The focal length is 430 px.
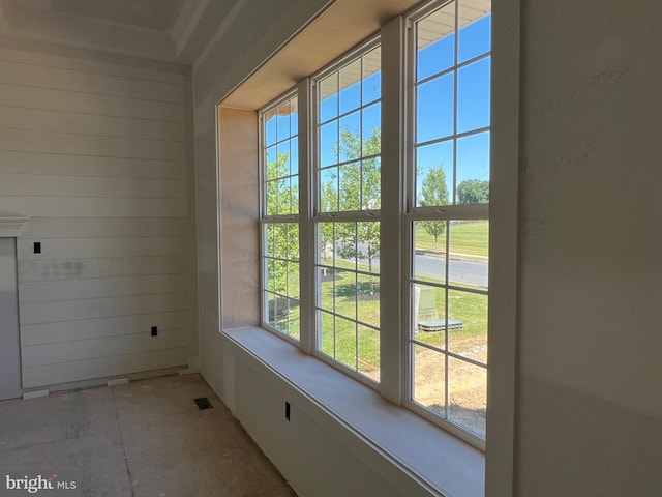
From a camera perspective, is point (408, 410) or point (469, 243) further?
point (408, 410)

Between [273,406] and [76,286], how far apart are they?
234cm

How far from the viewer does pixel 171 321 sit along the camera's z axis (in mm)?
4172

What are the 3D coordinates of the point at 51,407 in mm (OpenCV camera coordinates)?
(-2215, 1257, 3441)

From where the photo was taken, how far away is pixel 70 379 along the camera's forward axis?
12.5 ft

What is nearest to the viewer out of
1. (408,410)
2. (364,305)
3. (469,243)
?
(469,243)

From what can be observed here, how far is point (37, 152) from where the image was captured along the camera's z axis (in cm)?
362

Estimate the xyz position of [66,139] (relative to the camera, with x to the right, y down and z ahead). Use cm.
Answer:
(-226, -93, 372)

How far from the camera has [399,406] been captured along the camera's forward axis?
198 centimetres

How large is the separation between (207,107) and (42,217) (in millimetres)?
1675

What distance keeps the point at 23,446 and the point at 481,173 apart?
321 centimetres

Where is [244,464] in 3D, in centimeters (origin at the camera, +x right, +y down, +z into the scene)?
(-52, 130, 262)

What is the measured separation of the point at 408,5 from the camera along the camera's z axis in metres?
1.82

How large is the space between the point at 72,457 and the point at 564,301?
2944 mm

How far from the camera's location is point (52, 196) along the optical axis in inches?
145

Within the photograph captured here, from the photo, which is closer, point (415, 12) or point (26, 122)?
point (415, 12)

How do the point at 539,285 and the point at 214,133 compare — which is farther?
the point at 214,133

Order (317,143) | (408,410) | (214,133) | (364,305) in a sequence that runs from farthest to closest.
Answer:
(214,133) → (317,143) → (364,305) → (408,410)

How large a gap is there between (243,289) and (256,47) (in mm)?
1821

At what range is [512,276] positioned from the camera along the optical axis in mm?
1087

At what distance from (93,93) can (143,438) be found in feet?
9.47

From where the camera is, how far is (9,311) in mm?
3602

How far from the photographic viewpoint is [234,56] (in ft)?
9.90
